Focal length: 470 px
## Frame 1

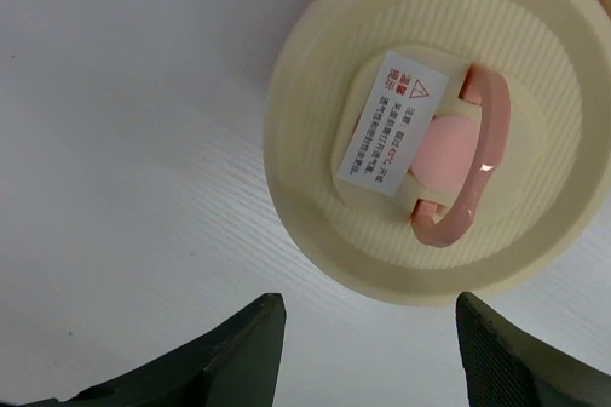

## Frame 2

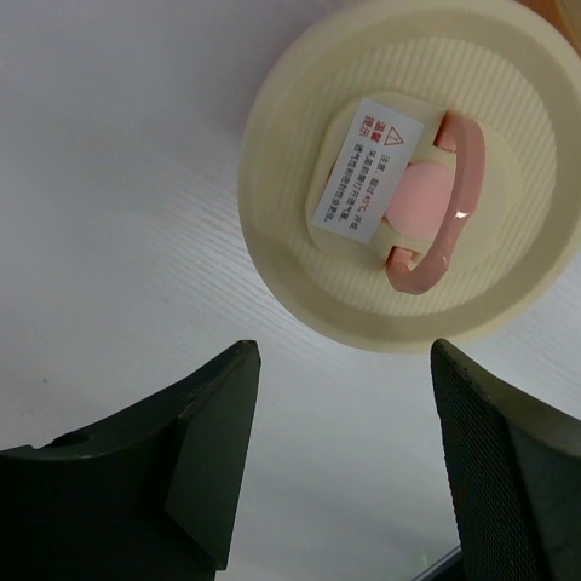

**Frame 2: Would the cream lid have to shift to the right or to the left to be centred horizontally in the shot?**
left

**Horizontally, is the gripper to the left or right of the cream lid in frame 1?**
left

